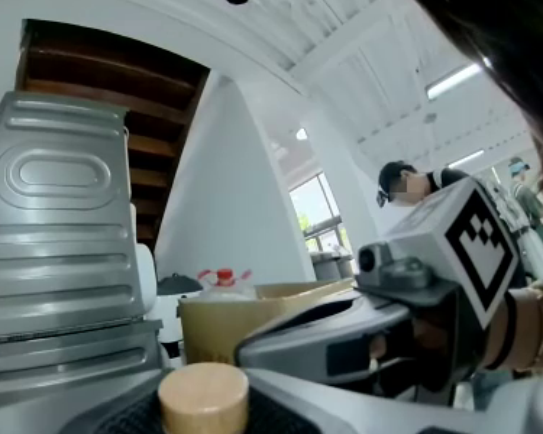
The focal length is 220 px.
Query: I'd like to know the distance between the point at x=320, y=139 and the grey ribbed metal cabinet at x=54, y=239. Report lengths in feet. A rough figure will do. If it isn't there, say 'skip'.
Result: The distance is about 7 feet.
